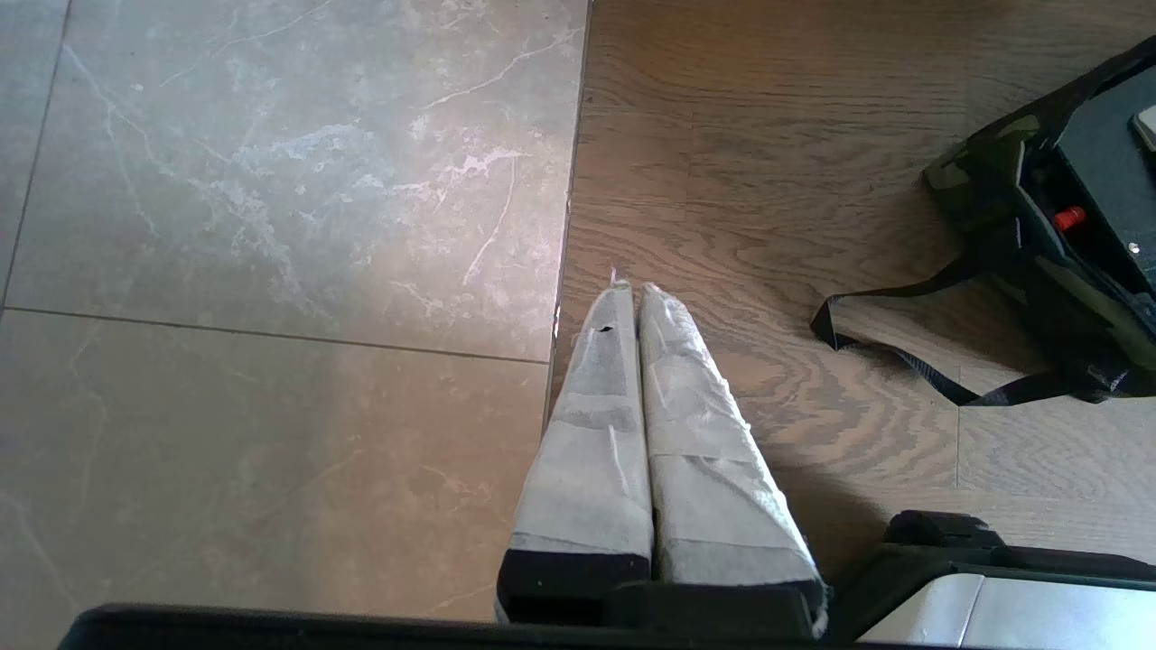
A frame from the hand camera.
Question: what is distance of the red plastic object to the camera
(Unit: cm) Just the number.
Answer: 50.4

